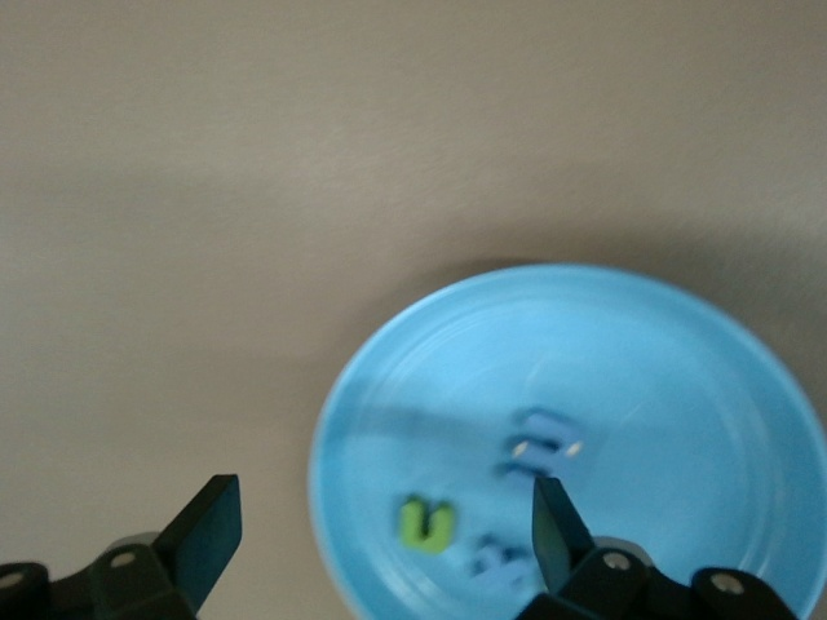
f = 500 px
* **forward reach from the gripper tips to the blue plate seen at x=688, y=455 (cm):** 4.2
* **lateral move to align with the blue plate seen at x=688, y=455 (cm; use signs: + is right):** 12.2
